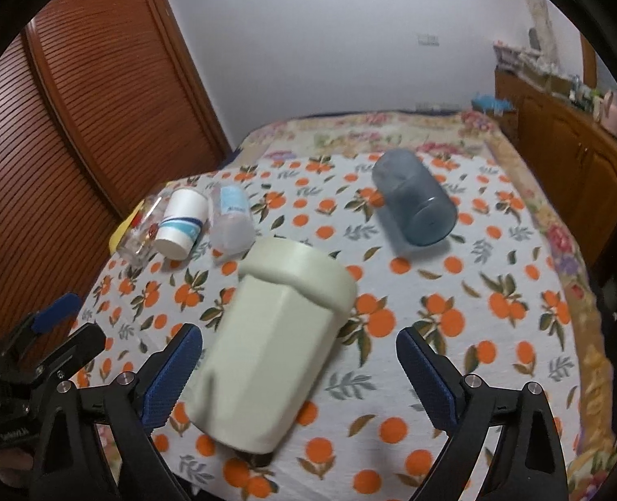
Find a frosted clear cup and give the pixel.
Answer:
[230, 221]

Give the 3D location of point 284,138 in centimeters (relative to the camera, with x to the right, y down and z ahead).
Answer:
(-11.9, -56.5, 116.5)

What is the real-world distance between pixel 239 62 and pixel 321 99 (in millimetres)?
808

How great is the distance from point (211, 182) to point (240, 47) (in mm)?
1985

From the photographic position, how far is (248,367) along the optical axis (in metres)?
0.132

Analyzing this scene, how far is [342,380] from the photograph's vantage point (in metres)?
0.177

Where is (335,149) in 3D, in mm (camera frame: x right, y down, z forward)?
(116, -429, 1000)

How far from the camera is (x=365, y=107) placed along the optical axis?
1873mm

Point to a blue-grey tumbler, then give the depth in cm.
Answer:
(418,203), 21.2 cm

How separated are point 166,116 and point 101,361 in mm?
1095

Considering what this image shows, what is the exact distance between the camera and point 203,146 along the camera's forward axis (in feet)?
3.869

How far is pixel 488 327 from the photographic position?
171mm

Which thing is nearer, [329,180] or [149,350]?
[149,350]

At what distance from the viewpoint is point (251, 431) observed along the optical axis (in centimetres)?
11.9

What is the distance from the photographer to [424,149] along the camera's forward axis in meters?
0.889

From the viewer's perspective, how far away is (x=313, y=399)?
0.561 feet

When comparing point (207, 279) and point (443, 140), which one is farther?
point (443, 140)

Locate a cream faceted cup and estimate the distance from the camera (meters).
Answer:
[278, 345], 0.140 meters

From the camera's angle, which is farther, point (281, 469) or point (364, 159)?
point (364, 159)

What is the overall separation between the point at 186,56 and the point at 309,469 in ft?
8.089
